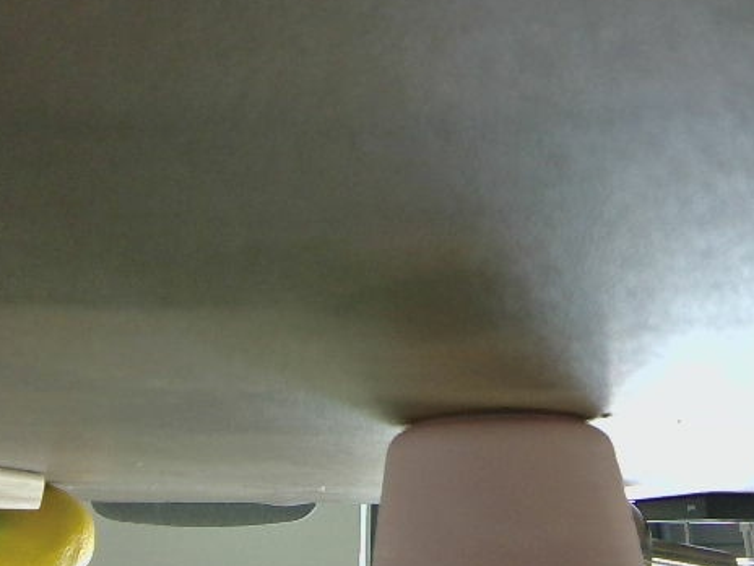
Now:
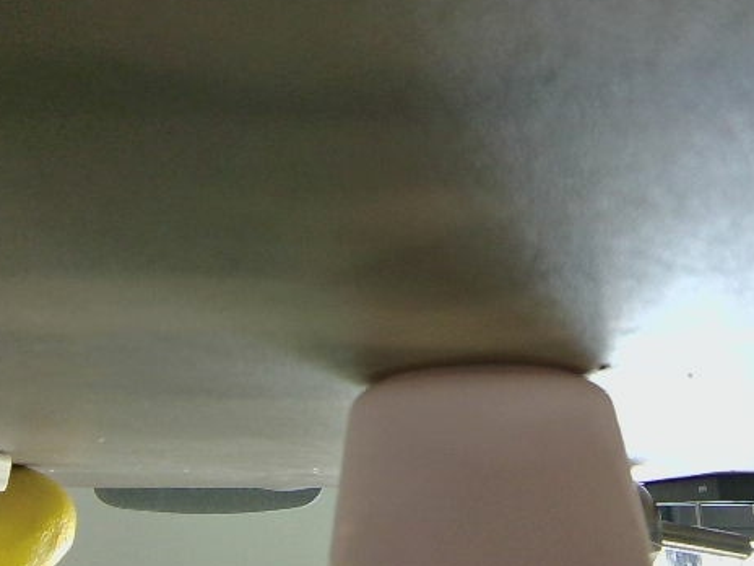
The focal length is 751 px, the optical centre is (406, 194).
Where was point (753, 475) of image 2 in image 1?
[739, 495]
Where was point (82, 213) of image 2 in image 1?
[233, 324]
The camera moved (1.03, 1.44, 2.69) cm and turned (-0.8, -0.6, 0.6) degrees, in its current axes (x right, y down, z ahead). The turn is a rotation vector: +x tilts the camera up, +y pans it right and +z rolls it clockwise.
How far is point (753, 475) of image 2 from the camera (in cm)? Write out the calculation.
In image 1: (739, 495)
Lens distortion: small
With the camera's turn undone = (739, 495) rotated by (0.8, 0.6, -0.6) degrees = (750, 481)
Shift in y = 481 − 475 = 6 px, too small to triangulate
Depth ≈ 59.1 cm
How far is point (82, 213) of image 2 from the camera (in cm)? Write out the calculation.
In image 1: (233, 324)
Lens distortion: small
With the camera's turn undone = (233, 324) rotated by (0.8, 0.6, -0.6) degrees = (243, 315)
Shift in x = 243 − 82 = 161 px
Pixels from centre = 243 − 406 = -163 px
Depth = (focal length × move right − pixels from centre × move ahead) / shift = (751 × 1.03 − (-163) × 2.69) / 161 = (773.53 − (-438.47)) / 161 = 1212 / 161 = 7.5 cm
